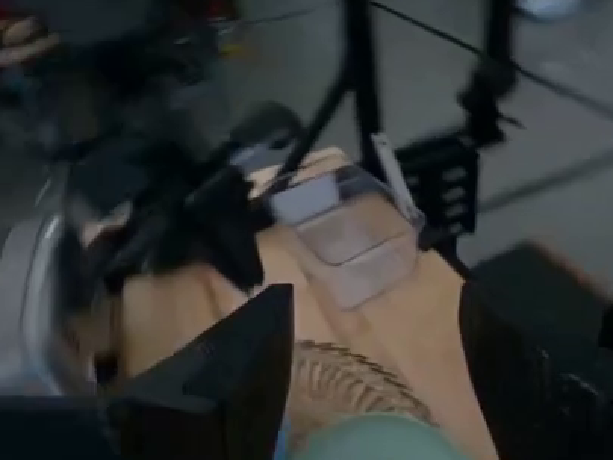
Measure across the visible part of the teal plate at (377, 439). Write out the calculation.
True span ≈ 16.2 cm
Edges: (297, 452), (460, 452)
Apparent span = 460 - 297 = 163 px
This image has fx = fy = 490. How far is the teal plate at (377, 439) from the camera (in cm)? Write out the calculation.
Distance = focal length · true span / apparent span = 490 · 16.2 / 163 = 48.7 cm
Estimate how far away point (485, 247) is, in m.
2.080
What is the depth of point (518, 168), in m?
2.502
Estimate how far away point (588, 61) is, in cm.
341.7
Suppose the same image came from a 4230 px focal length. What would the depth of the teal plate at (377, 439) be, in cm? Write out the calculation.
Distance = focal length · true span / apparent span = 4230 · 16.2 / 163 = 420.4 cm
